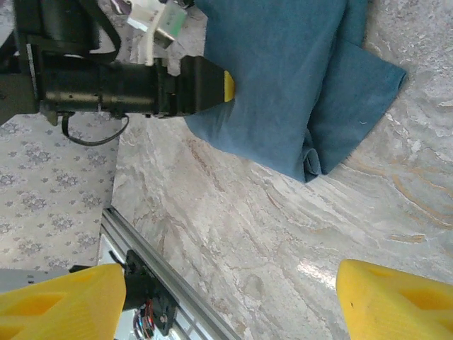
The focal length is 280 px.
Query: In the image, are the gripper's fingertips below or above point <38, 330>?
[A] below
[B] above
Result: B
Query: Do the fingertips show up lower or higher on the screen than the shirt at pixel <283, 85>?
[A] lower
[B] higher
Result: A
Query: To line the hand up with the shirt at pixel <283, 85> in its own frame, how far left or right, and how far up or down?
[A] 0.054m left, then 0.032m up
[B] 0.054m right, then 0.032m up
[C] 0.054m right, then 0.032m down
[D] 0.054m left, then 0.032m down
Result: B
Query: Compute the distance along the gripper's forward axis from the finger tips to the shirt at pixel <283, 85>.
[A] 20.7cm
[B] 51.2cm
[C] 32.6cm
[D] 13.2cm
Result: A
